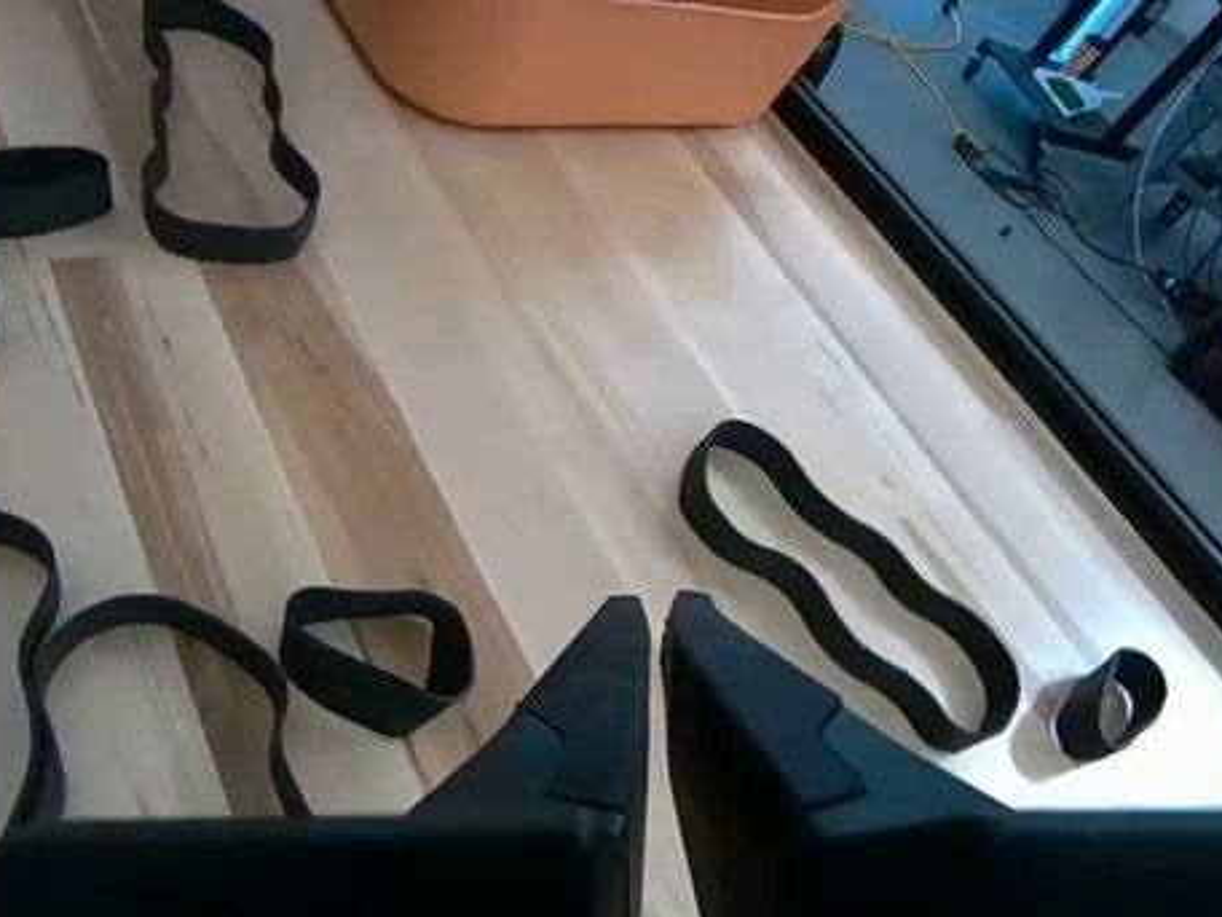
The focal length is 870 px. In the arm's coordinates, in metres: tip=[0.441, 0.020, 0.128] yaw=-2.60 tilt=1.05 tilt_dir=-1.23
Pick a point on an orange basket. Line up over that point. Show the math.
Orange basket: pixel (497, 63)
Going straight down, the gripper lands at: (440, 885)
Offset right in the image ≈ -0.017 m (measured parallel to the ground, though from here the point appears right of the landing spot)
Offset up in the image ≈ 0.311 m
Image right, in the arm's axes = (cos(yaw), sin(yaw)) = (cos(-2.60), sin(-2.60)) = (-0.857, -0.516)
Image up, in the arm's axes = (-sin(yaw), cos(yaw)) = (0.516, -0.857)
Move = offset right × image right + offset up × image up = -0.017 × (-0.857, -0.516) + 0.311 × (0.516, -0.857) = (0.175, -0.258) m
New position = tip + move = (0.441, 0.020) + (0.175, -0.258) = (0.616, -0.238) m
Distance to move = √(0.175² + (-0.258)²) = 0.312 m
Lined up to begin with (within 0.02 m)? 0.312 ≥ 0.02, so no
